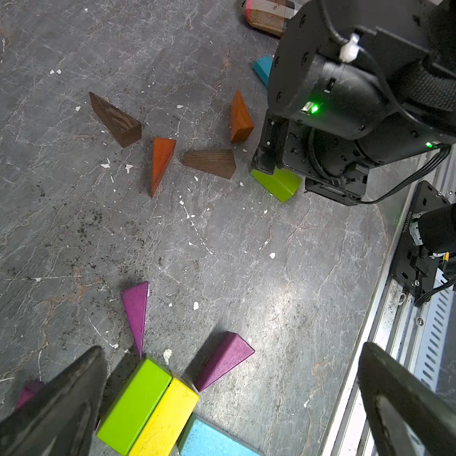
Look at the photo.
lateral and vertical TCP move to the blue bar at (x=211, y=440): 2 centimeters to the left and 19 centimeters down
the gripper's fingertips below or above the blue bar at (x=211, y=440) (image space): above
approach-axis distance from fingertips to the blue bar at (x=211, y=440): 6 centimeters
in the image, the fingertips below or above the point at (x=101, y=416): above
